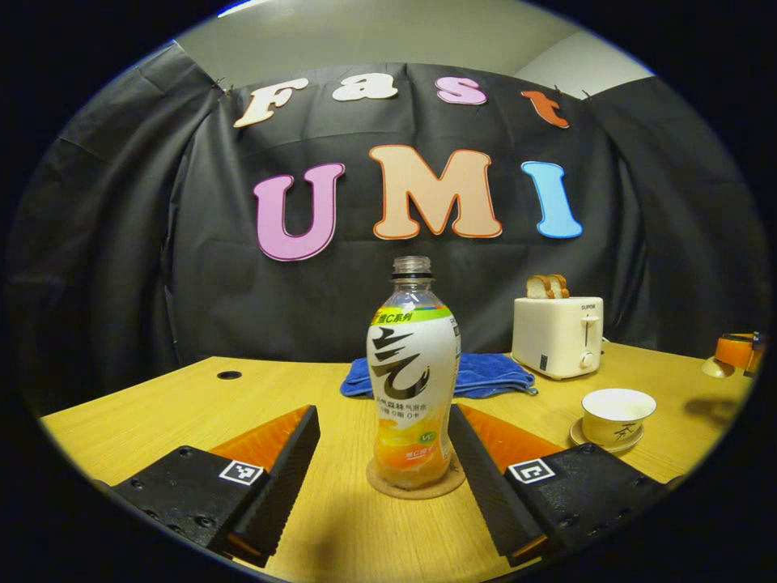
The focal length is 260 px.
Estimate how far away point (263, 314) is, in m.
0.708
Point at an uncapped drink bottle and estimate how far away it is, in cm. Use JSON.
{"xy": [411, 380], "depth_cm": 15.2}
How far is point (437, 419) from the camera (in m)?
0.161
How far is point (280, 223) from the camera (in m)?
0.710
